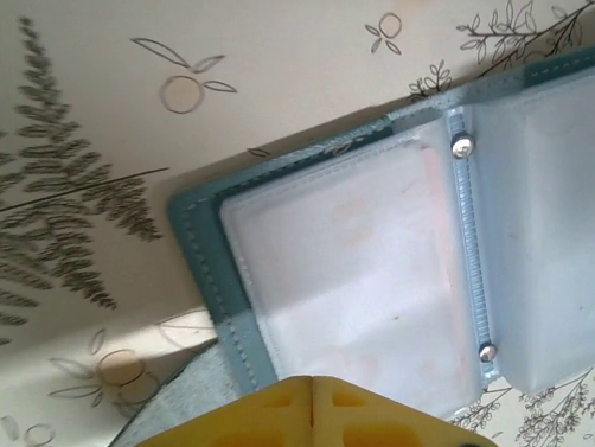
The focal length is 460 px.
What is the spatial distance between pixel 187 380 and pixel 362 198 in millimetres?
64

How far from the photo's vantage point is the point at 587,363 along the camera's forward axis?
15.9 cm

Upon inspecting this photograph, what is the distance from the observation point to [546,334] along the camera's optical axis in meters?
0.143

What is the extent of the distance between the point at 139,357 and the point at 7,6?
3.12 inches

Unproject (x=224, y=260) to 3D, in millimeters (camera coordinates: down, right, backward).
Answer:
(9, -17, -108)

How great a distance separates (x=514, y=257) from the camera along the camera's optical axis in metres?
0.130

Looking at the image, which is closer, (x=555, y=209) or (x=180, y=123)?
(x=180, y=123)

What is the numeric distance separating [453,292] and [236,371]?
65 mm

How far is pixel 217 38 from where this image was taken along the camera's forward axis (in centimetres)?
9.8

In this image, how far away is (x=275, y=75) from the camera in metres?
0.105

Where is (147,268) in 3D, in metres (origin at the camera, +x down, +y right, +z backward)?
(0.010, -0.035, -0.108)

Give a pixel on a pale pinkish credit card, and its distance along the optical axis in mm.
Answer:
(334,251), 115 mm

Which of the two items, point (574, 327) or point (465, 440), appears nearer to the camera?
point (465, 440)

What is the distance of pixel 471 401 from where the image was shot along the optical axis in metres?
0.155

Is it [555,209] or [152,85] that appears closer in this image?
[152,85]

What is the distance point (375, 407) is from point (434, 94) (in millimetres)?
82

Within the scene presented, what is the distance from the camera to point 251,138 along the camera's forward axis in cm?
10.7

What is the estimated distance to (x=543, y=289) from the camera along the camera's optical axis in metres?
0.135
